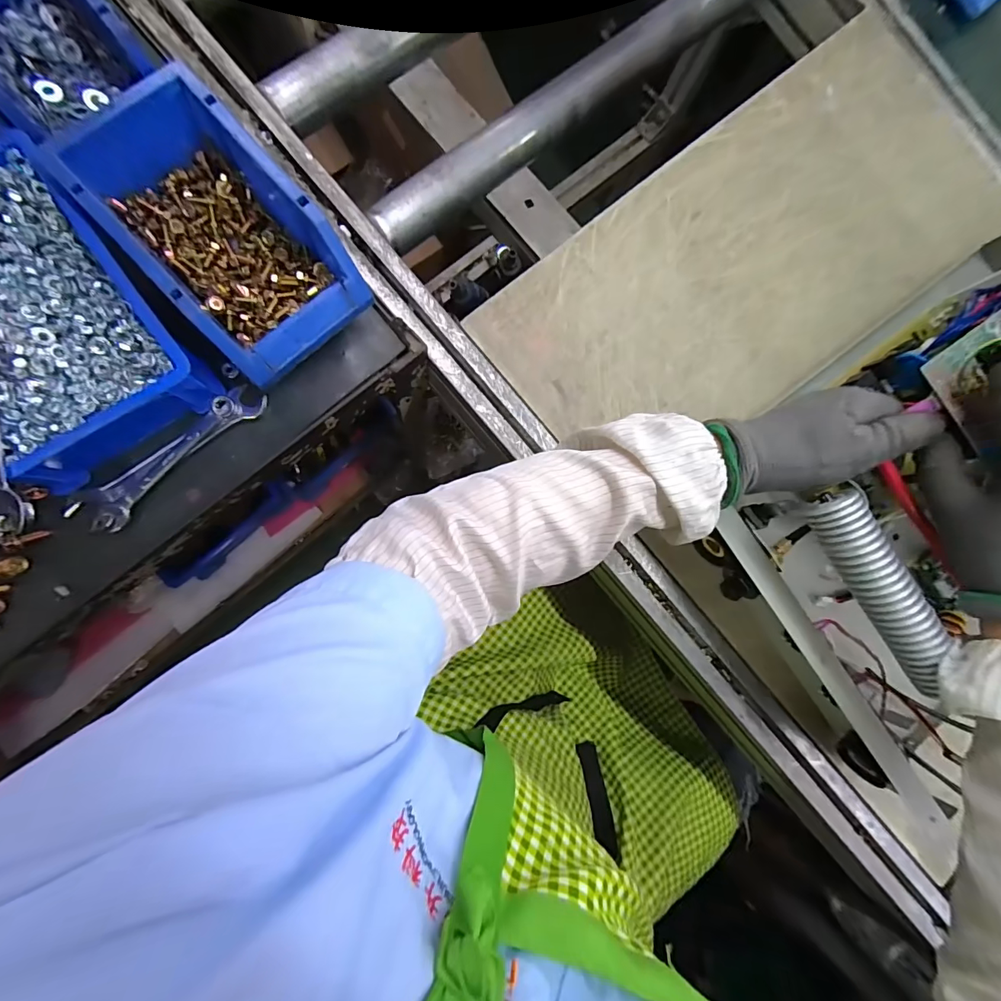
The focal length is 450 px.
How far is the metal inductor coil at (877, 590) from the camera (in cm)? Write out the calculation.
Edges: (818, 497), (939, 696)
Real size across the view: about 14.3 cm
Apparent size = sqrt((939 - 818)^2 + (696 - 497)^2) = 233 px
Depth = focal length * real size / apparent size = 450 * 14.3 / 233 = 27.6 cm
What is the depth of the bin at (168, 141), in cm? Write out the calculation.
Edges: (105, 109), (324, 343)
Real size across the view: about 23.7 cm
Apparent size = sqrt((324 - 105)^2 + (343 - 109)^2) = 320 px
Depth = focal length * real size / apparent size = 450 * 23.7 / 320 = 33.3 cm
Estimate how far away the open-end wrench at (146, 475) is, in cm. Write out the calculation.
Edges: (84, 521), (267, 397)
Real size across the view: about 16.9 cm
Apparent size = sqrt((267 - 84)^2 + (521 - 397)^2) = 221 px
Depth = focal length * real size / apparent size = 450 * 16.9 / 221 = 34.4 cm
